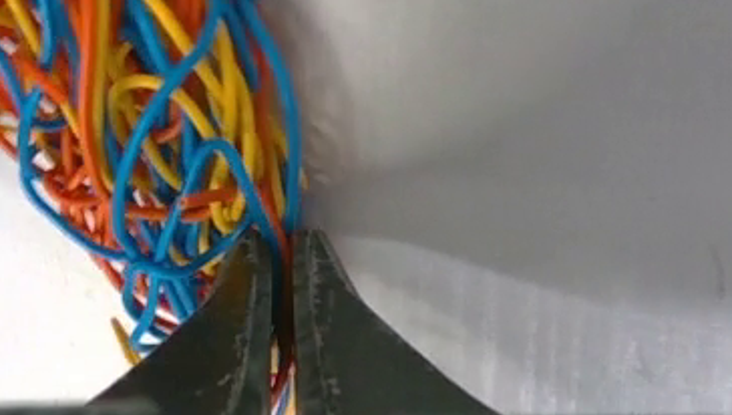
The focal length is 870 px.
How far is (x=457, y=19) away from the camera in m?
0.129

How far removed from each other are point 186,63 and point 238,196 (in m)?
0.024

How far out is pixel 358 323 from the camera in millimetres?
100

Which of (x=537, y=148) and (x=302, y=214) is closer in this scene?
(x=537, y=148)

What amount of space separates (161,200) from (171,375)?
0.065 meters

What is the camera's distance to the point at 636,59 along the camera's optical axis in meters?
0.118

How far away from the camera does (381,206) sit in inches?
5.98

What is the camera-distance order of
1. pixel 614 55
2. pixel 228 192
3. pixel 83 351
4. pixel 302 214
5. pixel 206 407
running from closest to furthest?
pixel 206 407 → pixel 614 55 → pixel 228 192 → pixel 302 214 → pixel 83 351

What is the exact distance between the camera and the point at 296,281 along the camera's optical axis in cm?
11.8

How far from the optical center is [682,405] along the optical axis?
138 mm

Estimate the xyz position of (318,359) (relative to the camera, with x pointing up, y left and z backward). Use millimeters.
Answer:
(-15, 5, -90)

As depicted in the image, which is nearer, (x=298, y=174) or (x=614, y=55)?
(x=614, y=55)

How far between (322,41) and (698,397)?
0.262 feet

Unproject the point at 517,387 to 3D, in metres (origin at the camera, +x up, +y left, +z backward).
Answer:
(-0.030, -0.025, -0.153)

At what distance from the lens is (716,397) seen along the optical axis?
0.439ft

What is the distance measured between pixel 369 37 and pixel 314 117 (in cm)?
2.0

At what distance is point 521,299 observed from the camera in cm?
14.4

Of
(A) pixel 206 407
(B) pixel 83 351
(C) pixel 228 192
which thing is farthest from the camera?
(B) pixel 83 351

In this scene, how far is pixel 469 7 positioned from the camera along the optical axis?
12.7 cm

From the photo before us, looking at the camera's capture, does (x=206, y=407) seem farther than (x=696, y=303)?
No

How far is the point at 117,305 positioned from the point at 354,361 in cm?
13.3

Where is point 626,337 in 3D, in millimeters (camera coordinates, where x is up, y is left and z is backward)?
(-19, -39, -138)

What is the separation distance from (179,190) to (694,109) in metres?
0.078
